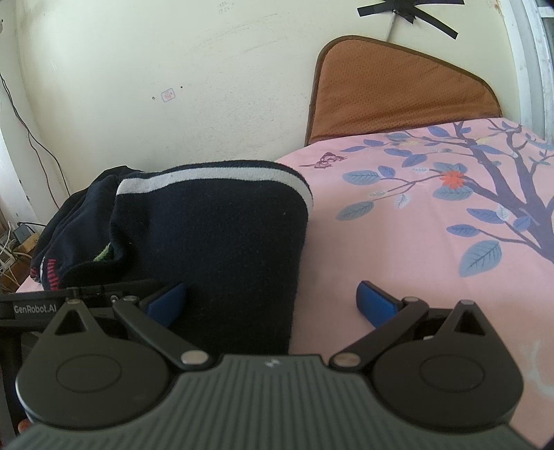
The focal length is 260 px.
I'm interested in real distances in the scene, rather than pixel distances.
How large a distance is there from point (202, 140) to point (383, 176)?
15.35 inches

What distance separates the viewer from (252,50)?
15.64 inches

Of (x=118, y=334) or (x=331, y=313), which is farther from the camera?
(x=331, y=313)

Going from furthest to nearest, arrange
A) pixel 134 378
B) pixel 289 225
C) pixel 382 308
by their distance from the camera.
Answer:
pixel 289 225 > pixel 382 308 > pixel 134 378

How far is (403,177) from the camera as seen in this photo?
0.25 m

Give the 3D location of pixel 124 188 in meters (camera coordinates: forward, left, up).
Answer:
(0.220, 0.145, 0.035)

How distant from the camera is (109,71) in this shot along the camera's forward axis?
17.52 inches

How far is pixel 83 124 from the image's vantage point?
20.98 inches

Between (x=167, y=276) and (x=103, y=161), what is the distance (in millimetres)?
612

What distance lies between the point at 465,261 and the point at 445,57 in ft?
1.38

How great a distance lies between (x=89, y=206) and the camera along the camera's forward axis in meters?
0.35

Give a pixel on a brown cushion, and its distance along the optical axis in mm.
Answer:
[391,90], 372 mm

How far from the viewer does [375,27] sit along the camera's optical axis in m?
0.33

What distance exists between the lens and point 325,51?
368mm

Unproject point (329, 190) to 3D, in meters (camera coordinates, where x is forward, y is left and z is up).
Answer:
(0.287, -0.064, 0.038)

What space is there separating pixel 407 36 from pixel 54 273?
69.8cm

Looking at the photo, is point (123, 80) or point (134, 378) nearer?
point (134, 378)

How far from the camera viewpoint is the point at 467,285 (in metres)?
0.12
